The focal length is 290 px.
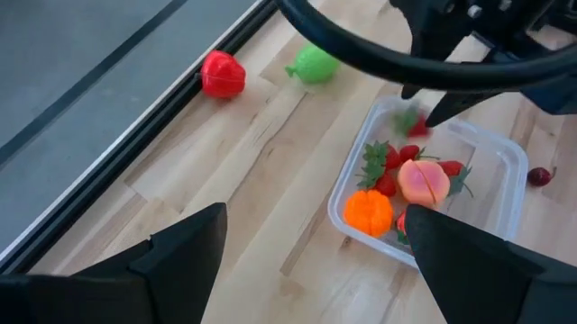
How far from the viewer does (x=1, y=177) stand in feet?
4.075

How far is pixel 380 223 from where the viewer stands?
302 millimetres

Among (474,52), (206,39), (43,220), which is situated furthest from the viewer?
(206,39)

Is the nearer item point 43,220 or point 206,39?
point 43,220

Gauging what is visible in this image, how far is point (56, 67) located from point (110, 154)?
62.49 inches

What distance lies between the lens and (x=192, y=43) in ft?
5.144

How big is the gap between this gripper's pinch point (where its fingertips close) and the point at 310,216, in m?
0.239

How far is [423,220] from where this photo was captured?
0.095 metres

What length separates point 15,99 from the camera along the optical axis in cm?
141.7

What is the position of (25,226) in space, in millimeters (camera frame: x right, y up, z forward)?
(-1058, -246, 1153)

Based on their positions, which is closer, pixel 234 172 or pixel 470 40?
pixel 234 172

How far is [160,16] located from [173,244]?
6.406ft

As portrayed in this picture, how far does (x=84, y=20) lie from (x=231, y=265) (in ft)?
6.440

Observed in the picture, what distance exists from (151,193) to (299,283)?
206mm

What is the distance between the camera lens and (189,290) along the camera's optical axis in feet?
0.250

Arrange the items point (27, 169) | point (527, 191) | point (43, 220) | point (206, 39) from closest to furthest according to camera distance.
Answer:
point (43, 220)
point (527, 191)
point (27, 169)
point (206, 39)

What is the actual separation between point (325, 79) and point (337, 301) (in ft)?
0.965

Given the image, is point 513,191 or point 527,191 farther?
point 527,191

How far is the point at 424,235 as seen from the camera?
0.309 feet

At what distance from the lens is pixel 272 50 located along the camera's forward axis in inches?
17.68

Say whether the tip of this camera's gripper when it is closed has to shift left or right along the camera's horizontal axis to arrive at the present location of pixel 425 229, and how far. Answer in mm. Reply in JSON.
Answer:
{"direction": "right", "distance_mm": 33}

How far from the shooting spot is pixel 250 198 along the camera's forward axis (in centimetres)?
35.4

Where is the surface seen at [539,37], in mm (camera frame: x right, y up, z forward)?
(398, 205, 463)

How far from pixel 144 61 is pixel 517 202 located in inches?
66.11

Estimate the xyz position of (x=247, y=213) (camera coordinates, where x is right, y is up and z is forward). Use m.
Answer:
(-0.051, -0.058, 0.346)

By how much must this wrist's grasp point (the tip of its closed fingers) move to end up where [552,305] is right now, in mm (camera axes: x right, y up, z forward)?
(38, -7, -56)

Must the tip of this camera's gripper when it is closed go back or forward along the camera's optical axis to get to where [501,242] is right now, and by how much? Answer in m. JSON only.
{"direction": "back", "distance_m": 0.036}
